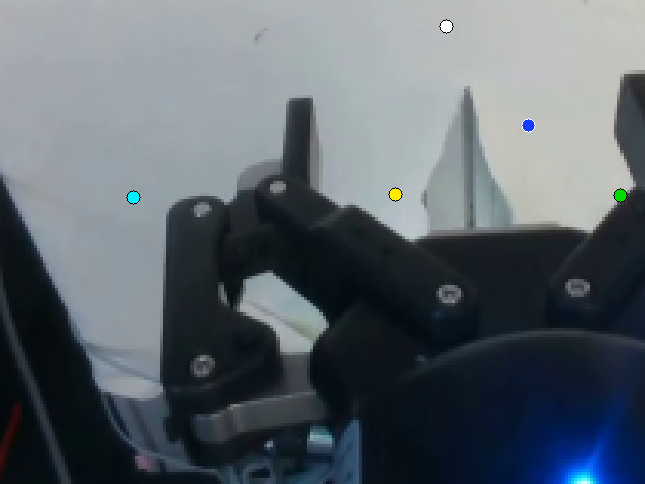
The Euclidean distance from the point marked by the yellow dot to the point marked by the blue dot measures 0.123 meters.
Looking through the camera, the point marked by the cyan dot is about 0.730 meters away.
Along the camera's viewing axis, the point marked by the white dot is 0.596 meters out.
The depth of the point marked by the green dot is 0.685 meters.
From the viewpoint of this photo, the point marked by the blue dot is 0.648 meters away.
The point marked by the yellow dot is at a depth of 0.704 meters.
